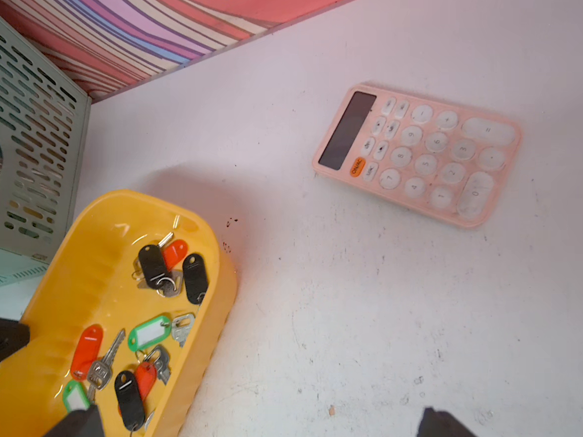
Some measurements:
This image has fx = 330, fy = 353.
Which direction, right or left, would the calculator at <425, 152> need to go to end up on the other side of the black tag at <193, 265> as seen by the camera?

Left.

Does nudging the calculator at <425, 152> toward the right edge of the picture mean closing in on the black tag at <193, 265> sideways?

No.

